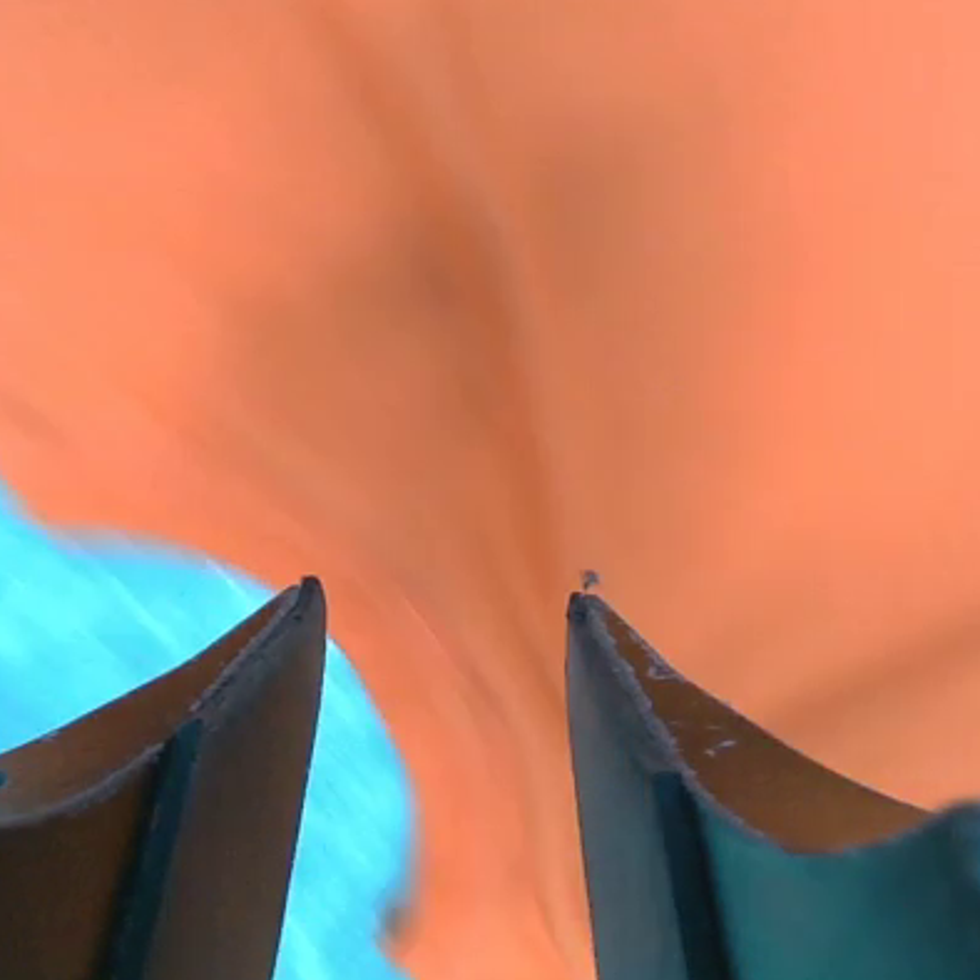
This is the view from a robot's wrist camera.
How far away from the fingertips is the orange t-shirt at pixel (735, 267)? 0.126 m
